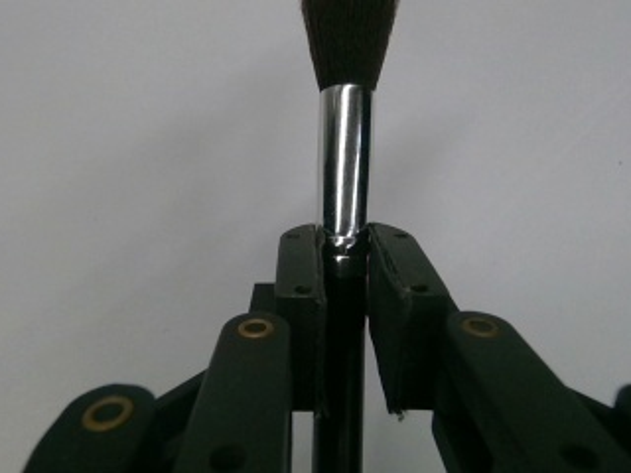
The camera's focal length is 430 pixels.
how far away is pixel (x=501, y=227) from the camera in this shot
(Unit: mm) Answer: 171
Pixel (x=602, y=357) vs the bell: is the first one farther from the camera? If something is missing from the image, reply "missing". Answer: missing
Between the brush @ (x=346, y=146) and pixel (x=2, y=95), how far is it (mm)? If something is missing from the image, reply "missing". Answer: 190
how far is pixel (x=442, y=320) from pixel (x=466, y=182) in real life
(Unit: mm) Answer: 118
